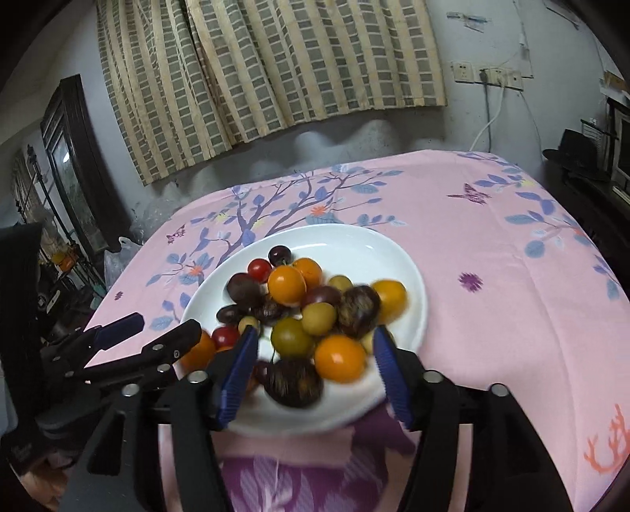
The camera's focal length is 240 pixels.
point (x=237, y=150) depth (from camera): 93 cm
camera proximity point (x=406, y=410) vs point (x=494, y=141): Point (x=406, y=410)
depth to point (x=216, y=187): 106 cm
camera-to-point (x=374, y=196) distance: 39 cm
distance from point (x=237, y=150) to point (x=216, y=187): 23 cm
